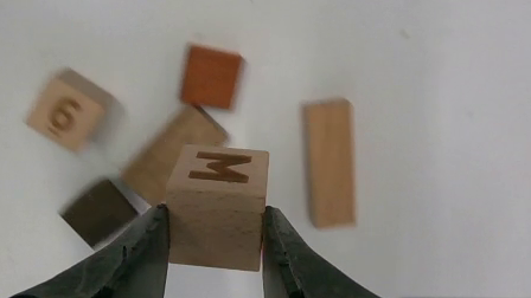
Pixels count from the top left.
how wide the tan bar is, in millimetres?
about 27 millimetres

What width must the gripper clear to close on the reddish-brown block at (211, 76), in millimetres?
about 29 millimetres

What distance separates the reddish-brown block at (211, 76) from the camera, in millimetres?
about 243 millimetres

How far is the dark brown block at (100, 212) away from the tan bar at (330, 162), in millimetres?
about 132 millimetres

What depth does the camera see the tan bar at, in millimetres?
about 261 millimetres

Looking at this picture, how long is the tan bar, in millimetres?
about 76 millimetres

